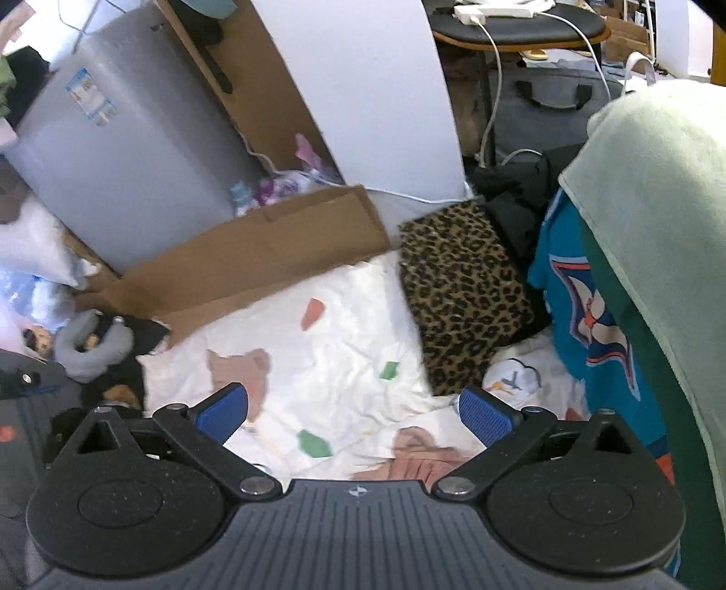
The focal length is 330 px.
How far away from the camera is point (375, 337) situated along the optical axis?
2.060 feet

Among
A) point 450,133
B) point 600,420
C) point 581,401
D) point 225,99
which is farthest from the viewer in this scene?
point 225,99

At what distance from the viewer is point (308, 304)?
2.388 ft

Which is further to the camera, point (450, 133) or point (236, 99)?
point (236, 99)

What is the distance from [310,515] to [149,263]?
2.893 ft

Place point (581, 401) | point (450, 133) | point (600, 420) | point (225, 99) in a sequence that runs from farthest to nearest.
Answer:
point (225, 99), point (450, 133), point (581, 401), point (600, 420)

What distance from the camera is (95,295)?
0.78m

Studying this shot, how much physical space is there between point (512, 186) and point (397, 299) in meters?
0.32

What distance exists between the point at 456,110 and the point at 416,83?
1.107ft

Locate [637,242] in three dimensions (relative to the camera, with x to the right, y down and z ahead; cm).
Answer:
(23.5, -5.5, 20.7)

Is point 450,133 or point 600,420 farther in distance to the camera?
point 450,133

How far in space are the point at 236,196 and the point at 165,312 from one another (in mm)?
433

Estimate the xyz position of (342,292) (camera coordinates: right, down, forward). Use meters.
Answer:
(-0.030, -0.032, 0.703)

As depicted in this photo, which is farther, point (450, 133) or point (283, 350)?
point (283, 350)

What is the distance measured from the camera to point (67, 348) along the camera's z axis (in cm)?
69.9

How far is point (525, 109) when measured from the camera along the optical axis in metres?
0.59

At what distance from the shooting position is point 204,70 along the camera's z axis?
1.995 ft

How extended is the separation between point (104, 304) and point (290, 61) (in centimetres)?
86.2

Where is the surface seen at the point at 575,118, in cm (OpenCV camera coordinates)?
(49.1, -42.7, 55.1)

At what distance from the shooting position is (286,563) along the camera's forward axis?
35mm

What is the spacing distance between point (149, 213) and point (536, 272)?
81.7cm

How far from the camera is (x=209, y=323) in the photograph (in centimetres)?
81.9

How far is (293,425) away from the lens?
0.59 meters
